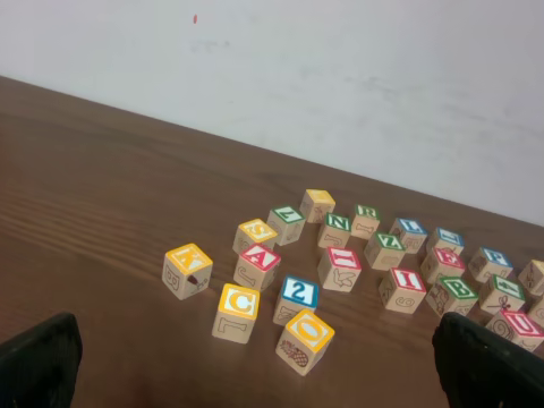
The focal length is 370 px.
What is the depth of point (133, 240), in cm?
35.6
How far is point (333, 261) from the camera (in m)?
0.352
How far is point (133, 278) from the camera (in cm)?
31.6
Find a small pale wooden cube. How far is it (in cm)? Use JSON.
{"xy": [512, 324], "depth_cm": 33.4}
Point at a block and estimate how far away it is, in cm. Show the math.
Pixel: (187, 262)
Endpoints: (163, 281), (209, 259)
Apparent size = sqrt((209 - 163)**2 + (281 - 259)**2) = 51 px
Real size ~ 4.4 cm
Depth = focal length * real size / apparent size = 370 * 4.4 / 51 = 31.9 cm
